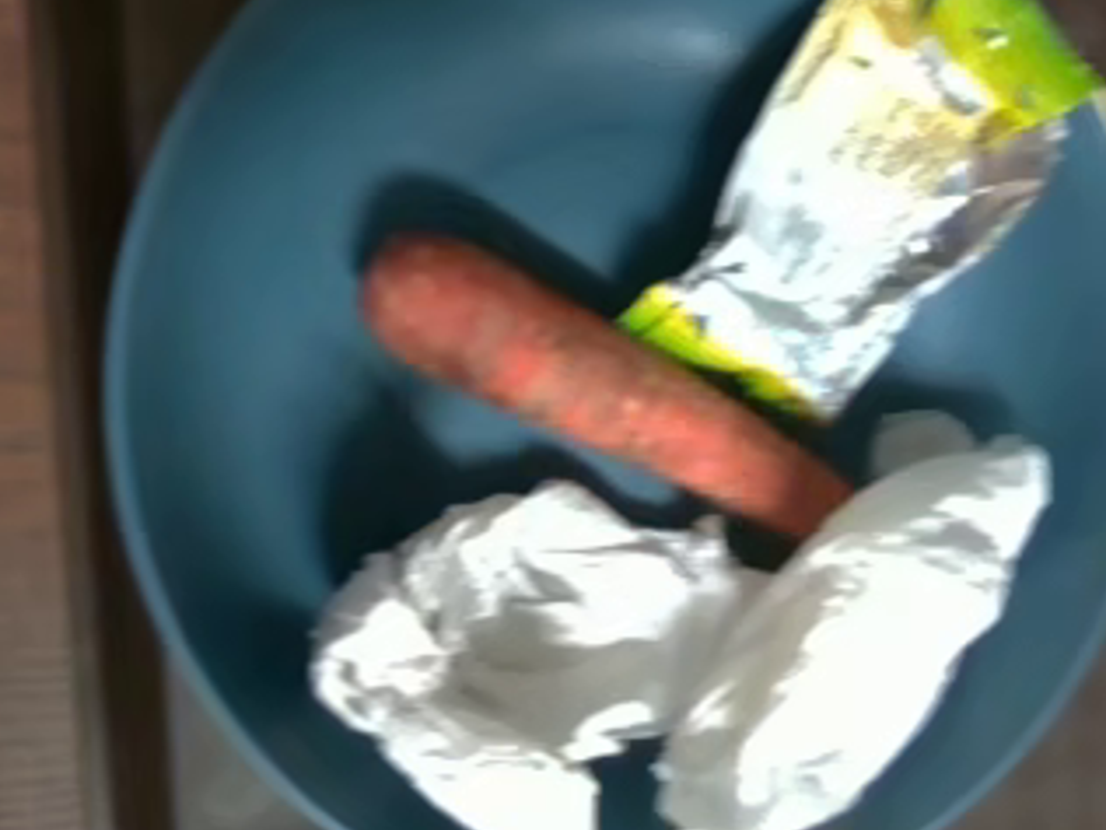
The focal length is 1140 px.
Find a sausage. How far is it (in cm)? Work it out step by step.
Pixel: (463, 316)
Opposite edges: (580, 438), (630, 338)
Apparent size = sqrt((630 - 580)**2 + (438 - 338)**2) = 112 px
Physical size ~ 2.2 cm
Depth = focal length * physical size / apparent size = 1140 * 2.2 / 112 = 22.4 cm
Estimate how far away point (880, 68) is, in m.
0.229
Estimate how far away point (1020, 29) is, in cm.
19.9
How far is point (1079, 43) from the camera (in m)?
0.275
